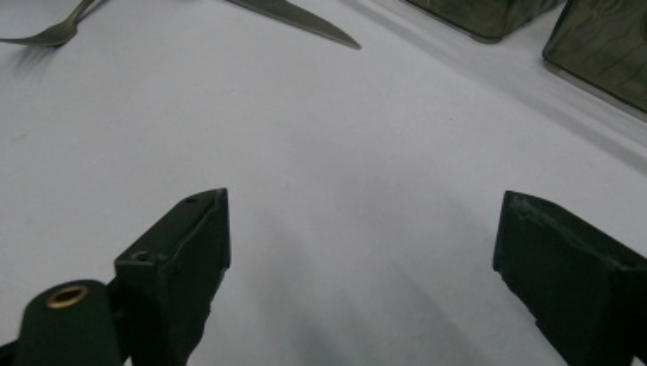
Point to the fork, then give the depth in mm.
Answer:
(53, 34), 236 mm

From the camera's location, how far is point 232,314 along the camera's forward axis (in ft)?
0.404

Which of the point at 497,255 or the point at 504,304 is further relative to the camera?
the point at 504,304

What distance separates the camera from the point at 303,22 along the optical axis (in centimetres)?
23.2

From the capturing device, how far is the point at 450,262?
130 mm

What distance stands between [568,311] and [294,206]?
99 millimetres

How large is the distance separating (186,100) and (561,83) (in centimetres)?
19.3

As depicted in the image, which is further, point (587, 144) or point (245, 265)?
point (587, 144)

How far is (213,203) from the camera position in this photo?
0.087 m

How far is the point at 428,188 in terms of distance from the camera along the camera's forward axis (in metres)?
0.150

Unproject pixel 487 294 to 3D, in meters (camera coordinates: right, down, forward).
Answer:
(0.055, 0.037, 0.122)

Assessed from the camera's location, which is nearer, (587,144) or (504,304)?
(504,304)

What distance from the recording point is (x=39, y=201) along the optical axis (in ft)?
0.517

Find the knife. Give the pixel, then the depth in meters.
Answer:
(281, 9), 0.244 meters

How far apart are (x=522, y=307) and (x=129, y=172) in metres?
0.165

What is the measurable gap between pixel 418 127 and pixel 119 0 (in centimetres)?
24.0

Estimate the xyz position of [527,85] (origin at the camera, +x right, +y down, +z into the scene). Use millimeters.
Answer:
(103, -50, 184)

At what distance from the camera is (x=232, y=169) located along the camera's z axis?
0.162 meters

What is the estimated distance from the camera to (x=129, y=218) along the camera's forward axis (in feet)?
0.490
